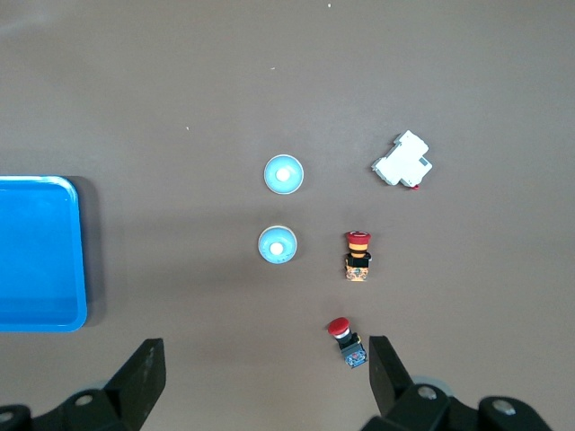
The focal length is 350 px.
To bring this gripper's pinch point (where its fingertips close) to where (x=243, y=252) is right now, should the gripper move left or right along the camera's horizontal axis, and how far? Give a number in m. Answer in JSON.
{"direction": "left", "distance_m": 0.066}

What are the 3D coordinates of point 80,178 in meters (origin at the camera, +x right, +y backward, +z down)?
(-0.352, -0.580, -0.065)

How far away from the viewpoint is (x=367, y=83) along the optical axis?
547mm

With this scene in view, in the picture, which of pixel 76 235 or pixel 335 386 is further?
pixel 335 386

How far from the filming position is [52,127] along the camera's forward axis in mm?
570

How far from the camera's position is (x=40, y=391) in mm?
634

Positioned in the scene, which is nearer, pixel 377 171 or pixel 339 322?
pixel 377 171

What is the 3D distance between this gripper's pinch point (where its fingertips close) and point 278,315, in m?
0.451

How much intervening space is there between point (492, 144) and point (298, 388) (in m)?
0.527

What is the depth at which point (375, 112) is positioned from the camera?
552mm

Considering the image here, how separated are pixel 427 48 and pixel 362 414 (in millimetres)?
627

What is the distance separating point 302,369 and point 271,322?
102 mm

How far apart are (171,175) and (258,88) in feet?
0.660

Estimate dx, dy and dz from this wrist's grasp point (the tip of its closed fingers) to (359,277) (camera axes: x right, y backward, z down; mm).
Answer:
(124, -398, 39)

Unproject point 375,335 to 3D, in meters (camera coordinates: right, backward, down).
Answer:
(0.148, -0.599, 0.205)

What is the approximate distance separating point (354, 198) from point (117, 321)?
46.5cm

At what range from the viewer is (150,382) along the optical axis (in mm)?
134

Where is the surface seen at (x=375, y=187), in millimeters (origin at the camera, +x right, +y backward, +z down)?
(139, -567, -49)

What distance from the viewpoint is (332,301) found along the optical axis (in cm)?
59.4

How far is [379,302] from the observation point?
59.1cm

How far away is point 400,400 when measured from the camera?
0.104 m

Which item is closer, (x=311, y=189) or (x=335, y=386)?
(x=311, y=189)

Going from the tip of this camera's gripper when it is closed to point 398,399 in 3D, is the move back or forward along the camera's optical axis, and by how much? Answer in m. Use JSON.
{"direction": "back", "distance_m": 0.056}

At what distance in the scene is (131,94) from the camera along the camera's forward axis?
56.0 centimetres

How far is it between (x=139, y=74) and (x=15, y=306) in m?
0.462
